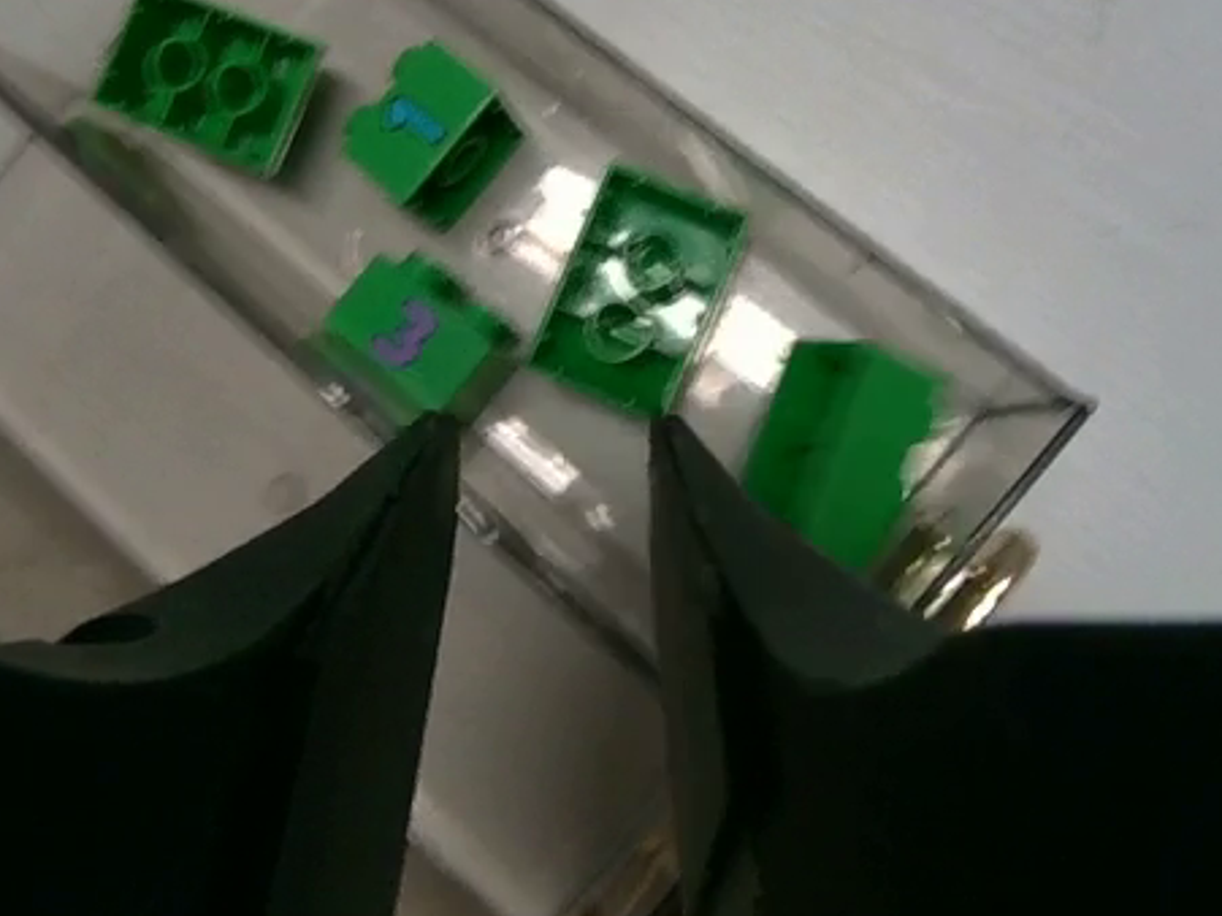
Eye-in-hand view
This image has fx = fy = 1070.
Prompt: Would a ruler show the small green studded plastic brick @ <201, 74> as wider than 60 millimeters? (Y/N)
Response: N

